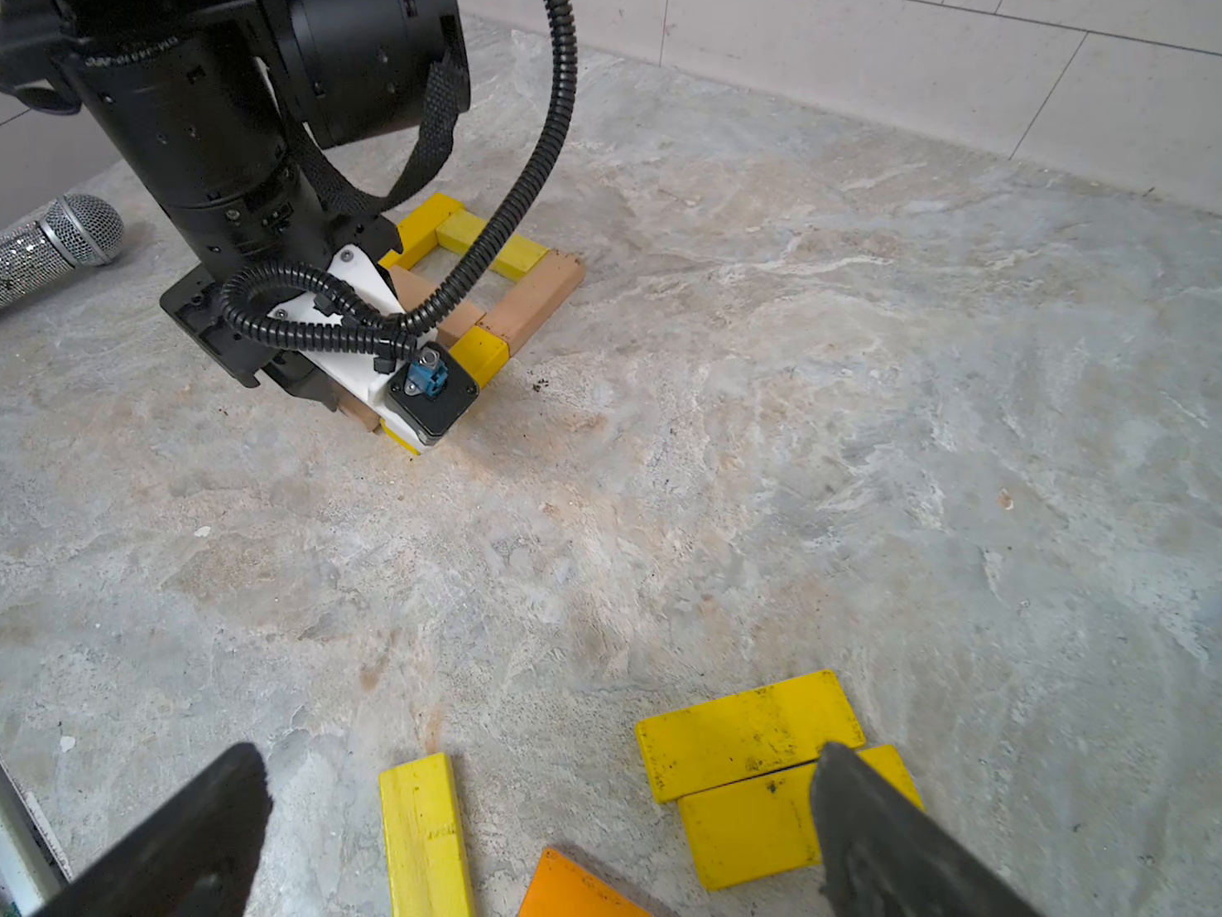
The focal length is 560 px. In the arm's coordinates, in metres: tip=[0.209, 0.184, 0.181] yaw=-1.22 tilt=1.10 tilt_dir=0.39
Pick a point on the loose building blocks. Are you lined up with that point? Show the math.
Loose building blocks: pixel (747, 732)
Going straight down, the gripper lands at: (564, 841)
Gap right in the picture ≈ 0.079 m
Gap up in the picture ≈ 0.035 m
Picture right, in the arm's axes = (cos(yaw), sin(yaw)) = (cos(-1.22), sin(-1.22)) = (0.344, -0.939)
Picture up, in the arm's axes = (-sin(yaw), cos(yaw)) = (0.939, 0.344)
Move = gap right × picture right + gap up × picture up = 0.079 × (0.344, -0.939) + 0.035 × (0.939, 0.344) = (0.060, -0.062) m
Target = tip + move = (0.209, 0.184) + (0.060, -0.062) = (0.269, 0.122) m
Length of the move = √(0.060² + (-0.062)²) = 0.086 m
Lined up (within 0.02 m)? 0.086 ≥ 0.02, so no
